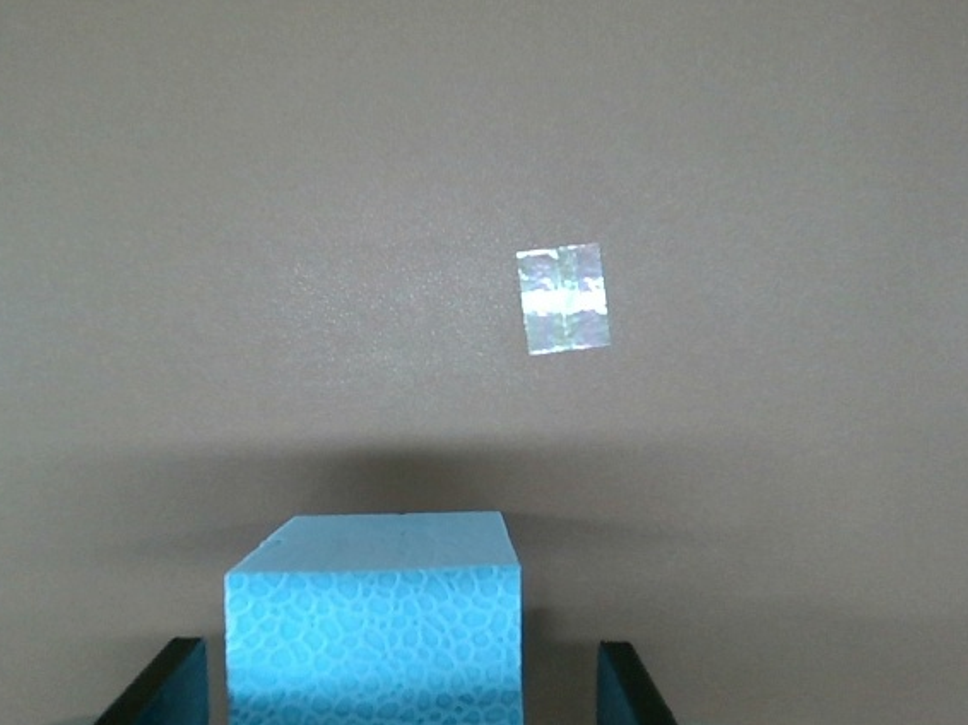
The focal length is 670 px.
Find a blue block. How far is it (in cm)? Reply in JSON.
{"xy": [375, 626], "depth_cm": 13.1}
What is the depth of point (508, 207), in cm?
18.7
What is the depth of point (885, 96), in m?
0.187
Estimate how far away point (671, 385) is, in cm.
18.8
